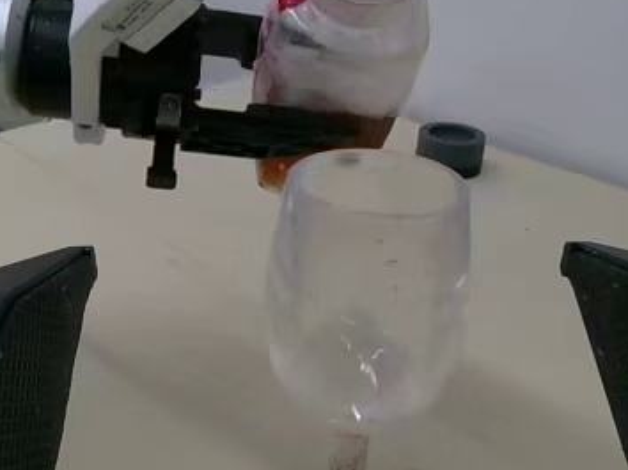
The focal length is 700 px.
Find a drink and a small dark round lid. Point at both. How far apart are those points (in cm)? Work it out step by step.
Drink: pixel (369, 130), depth ≈ 28.0 cm
Small dark round lid: pixel (451, 144), depth ≈ 63.2 cm
Gap across the image ≈ 13.2 cm
Depth gap = 63.2 - 28.0 = 35.2 cm
Straight-line distance = sqrt(gap across the image^2 + depth gap^2) = sqrt(13.2^2 + 35.2^2) = 37.6 cm
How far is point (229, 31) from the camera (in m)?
0.289
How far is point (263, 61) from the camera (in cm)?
27.2
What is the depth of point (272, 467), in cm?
32.3
